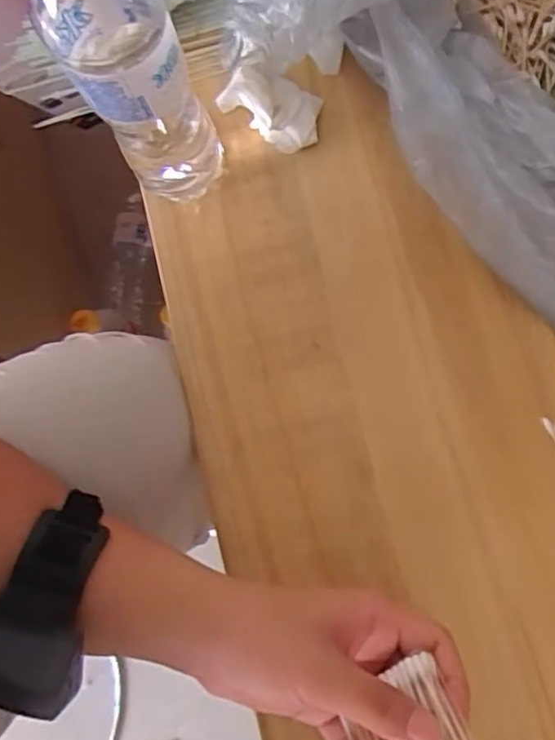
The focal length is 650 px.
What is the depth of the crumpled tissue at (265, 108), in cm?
49.0
